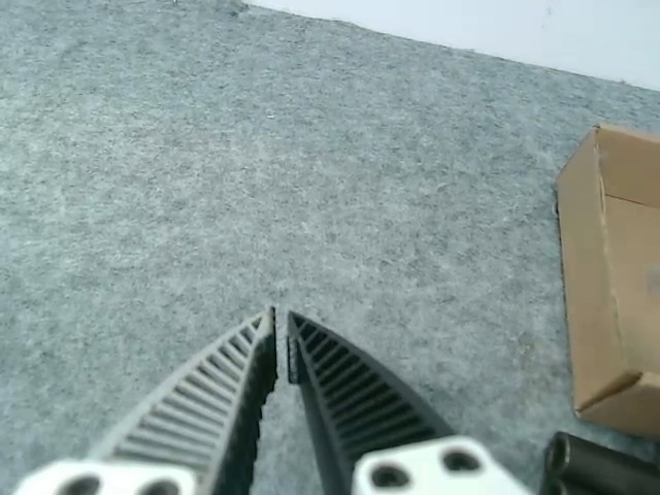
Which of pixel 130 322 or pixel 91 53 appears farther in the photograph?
pixel 91 53

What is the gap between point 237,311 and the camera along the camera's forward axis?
23.7 cm

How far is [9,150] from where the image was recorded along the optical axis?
285 millimetres

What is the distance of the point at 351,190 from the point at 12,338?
0.643 feet

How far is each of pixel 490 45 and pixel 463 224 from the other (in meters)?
0.23

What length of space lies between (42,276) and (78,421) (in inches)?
3.22

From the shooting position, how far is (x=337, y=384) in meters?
0.10

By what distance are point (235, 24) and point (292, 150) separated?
152 mm

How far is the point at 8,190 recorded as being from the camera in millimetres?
267

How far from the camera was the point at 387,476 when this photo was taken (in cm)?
7.6

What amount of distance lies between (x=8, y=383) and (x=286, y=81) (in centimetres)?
25.9

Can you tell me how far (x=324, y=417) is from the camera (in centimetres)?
9.3

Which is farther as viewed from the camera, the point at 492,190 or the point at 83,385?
the point at 492,190

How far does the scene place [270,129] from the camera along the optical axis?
1.044 feet

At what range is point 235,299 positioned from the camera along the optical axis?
0.24 m

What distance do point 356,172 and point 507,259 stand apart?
10.8 centimetres

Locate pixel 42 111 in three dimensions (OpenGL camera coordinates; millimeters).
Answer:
(-188, 93, -307)

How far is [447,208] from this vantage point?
293 mm

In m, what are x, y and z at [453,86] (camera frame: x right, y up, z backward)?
(0.097, 0.131, -0.366)

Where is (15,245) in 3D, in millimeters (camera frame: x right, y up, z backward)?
(-166, 4, -247)
